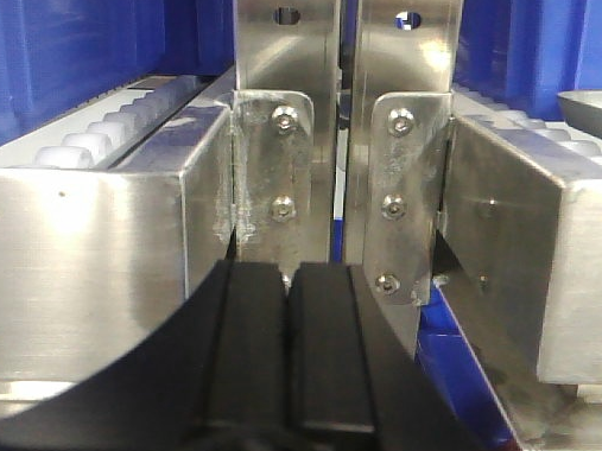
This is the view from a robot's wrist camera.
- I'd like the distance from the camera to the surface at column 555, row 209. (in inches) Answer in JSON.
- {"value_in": 7.3}
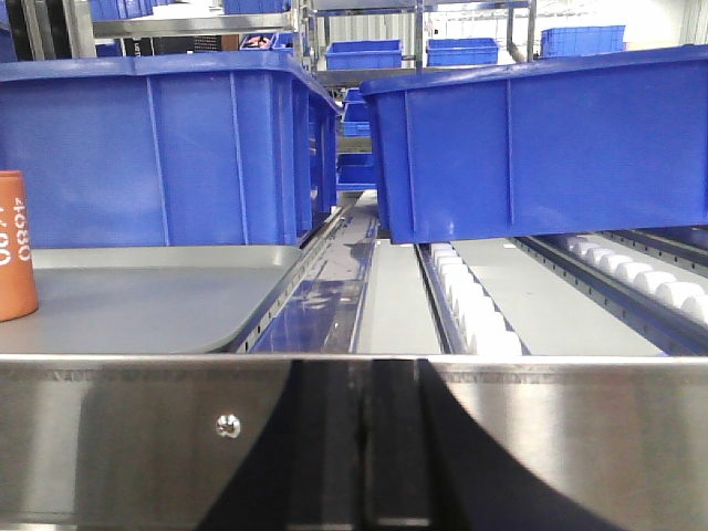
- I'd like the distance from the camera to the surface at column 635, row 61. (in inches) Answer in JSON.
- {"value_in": 20.5}
